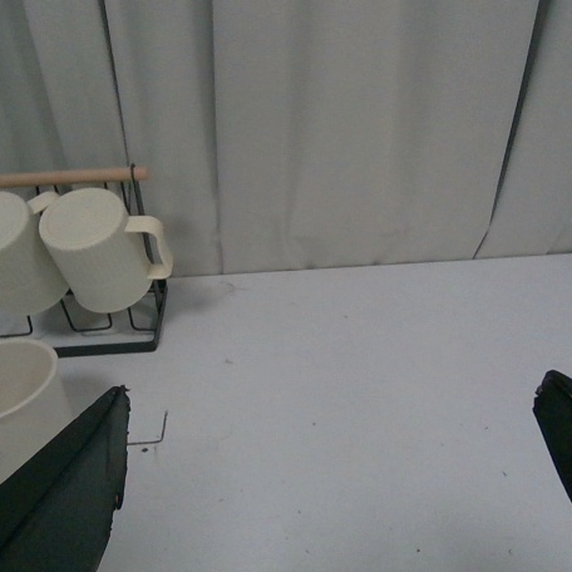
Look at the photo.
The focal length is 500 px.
**fingertips to the cup at pixel (4, 422), forward component along the approach axis only?
A. 16 centimeters
B. 10 centimeters**
A

**What two moves in the plane normal to the approach direction would put the TCP in line with the cup at pixel (4, 422)?
A. right: 19 centimeters; down: 18 centimeters
B. left: 19 centimeters; up: 18 centimeters
C. right: 19 centimeters; up: 18 centimeters
D. left: 19 centimeters; down: 18 centimeters**
D

